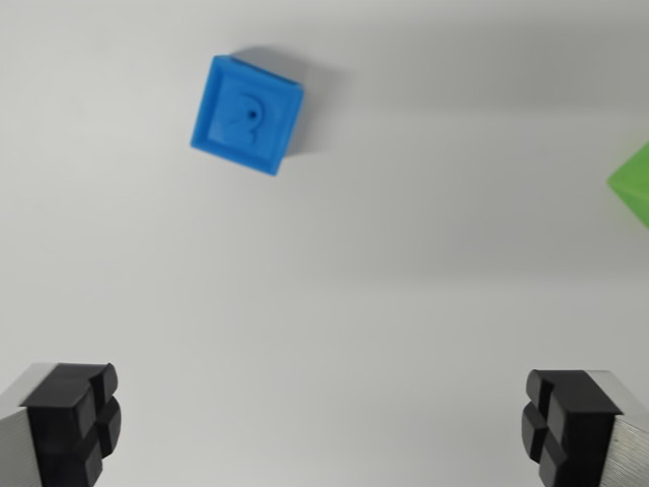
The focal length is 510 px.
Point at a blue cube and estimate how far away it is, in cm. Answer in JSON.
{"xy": [248, 112], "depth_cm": 30.0}
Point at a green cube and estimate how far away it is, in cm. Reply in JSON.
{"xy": [630, 182], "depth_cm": 34.8}
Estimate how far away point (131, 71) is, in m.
0.336
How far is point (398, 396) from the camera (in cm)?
42.7
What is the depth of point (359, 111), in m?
0.350
